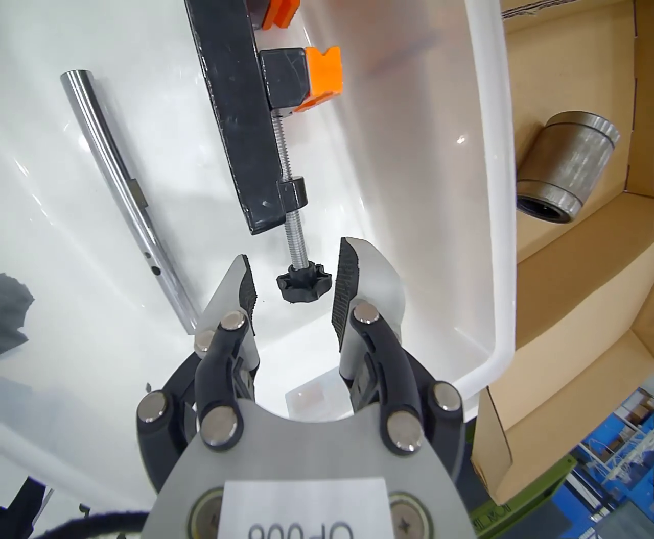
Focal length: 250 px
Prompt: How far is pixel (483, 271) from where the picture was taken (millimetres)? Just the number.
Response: 111

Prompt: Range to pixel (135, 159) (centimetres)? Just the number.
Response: 13.1

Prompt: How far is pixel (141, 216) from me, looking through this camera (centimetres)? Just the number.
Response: 13.7

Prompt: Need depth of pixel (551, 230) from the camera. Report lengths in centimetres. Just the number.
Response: 24.6

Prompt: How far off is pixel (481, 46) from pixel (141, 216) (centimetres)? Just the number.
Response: 16.9

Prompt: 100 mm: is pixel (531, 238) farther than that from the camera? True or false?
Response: True

